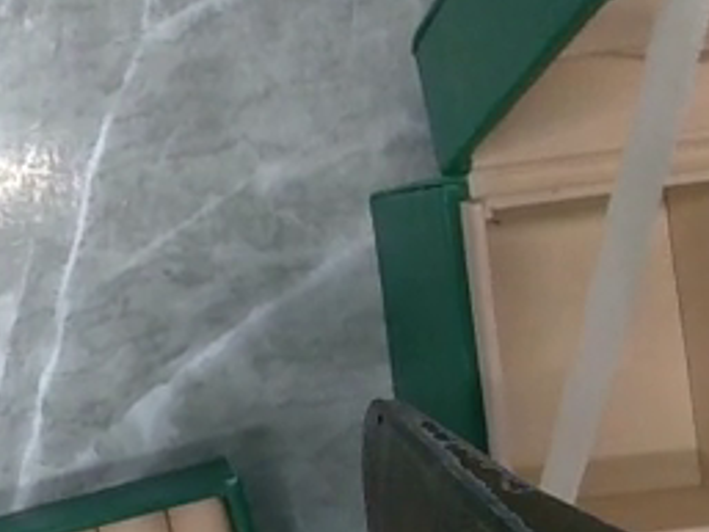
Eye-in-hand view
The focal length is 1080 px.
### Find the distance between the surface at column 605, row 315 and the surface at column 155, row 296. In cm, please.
12.7

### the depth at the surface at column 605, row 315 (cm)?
16.6

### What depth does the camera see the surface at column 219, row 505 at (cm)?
24.5

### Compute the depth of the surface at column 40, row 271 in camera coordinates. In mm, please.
255

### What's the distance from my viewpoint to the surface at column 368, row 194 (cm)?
27.3

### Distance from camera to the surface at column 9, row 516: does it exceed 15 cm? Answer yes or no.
Yes.

